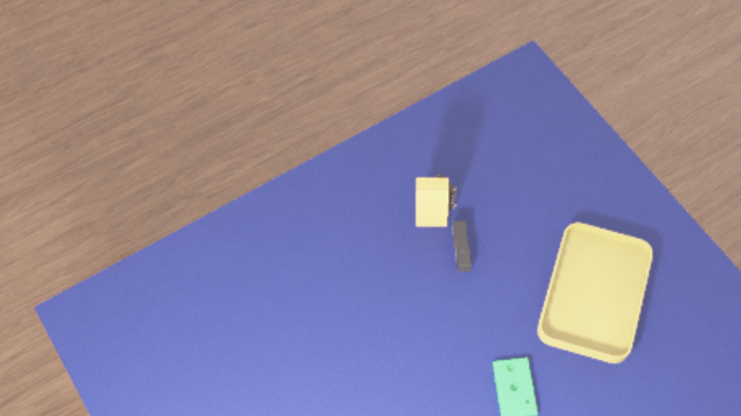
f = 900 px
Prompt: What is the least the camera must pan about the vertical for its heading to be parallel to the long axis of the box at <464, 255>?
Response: 0°

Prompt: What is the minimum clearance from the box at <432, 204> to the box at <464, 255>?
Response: 0.8 centimeters

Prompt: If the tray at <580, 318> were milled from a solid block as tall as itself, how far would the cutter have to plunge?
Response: 1.4 centimeters

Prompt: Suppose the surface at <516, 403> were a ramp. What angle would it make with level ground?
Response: 0°

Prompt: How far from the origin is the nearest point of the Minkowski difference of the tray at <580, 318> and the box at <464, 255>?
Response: 10.7 centimeters

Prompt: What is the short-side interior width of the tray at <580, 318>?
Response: 11.6 centimeters

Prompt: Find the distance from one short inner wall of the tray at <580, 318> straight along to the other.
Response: 17.4 centimeters

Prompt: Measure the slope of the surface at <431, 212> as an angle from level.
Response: 90°

